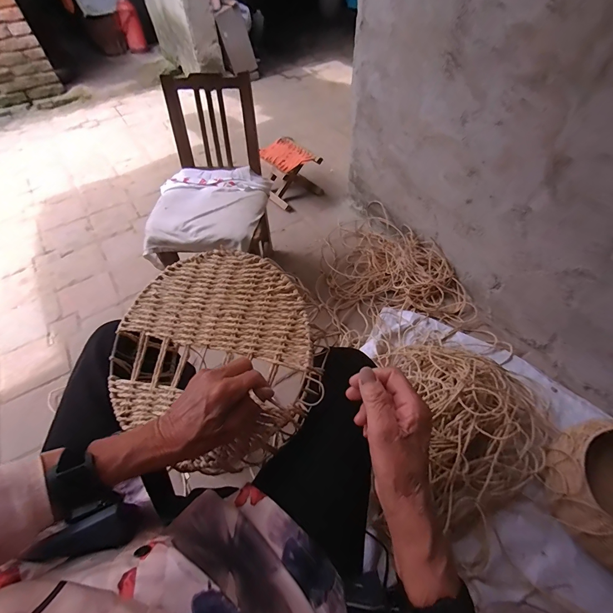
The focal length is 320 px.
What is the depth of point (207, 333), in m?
0.42
